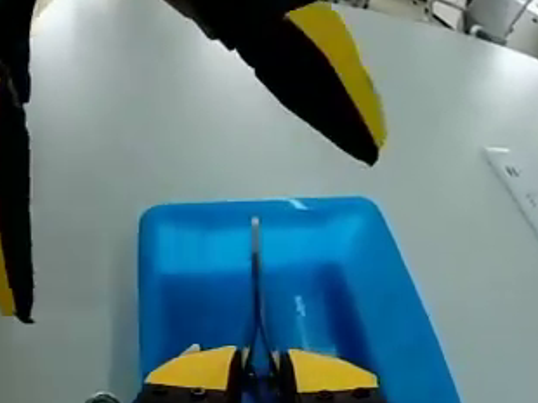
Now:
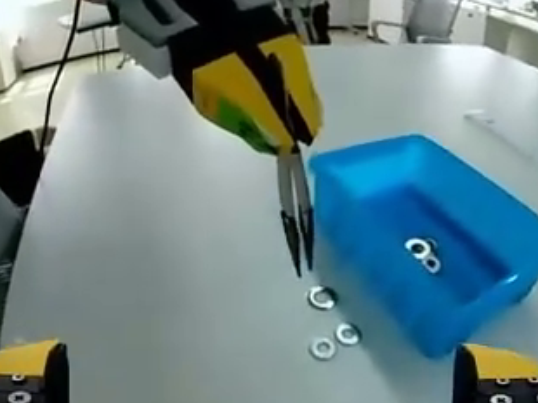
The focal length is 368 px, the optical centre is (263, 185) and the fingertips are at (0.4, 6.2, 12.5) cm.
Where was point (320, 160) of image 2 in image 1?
[152, 216]
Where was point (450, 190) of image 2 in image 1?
[372, 287]
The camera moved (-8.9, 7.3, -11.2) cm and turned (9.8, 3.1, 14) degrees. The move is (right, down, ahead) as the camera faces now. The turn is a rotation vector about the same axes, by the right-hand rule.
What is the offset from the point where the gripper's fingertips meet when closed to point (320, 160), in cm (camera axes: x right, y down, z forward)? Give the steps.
In image 1: (152, 216)
Lens distortion: small
Without the rotation = (152, 216) rotated by (-9.8, -3.1, -14) degrees = (145, 312)
Disparity in x = 145 - 320 = -175 px
Pixels from centre = 145 - 263 = -118 px
Depth = (focal length · move right - pixels from centre · move ahead) / disparity = (368 · (-8.9) - (-118) · (-11.2)) / (-175) = (-3275.2 - 1321.6) / (-175) = -4596.8 / (-175) = 26.3 cm
Right of the camera = (x - centre x) · depth / focal length = (320 - 263) · 26.3 / 368 = 4.1 cm
Down from the camera = (y - centre y) · depth / focal length = (160 - 185) · 26.3 / 368 = -1.8 cm
Offset = (right, down, depth) - fingertips = (4.1, -1.8, 26.3) - (0.4, 6.2, 12.5) = (3.7, -8.0, 13.8) cm
Between the fingers? no
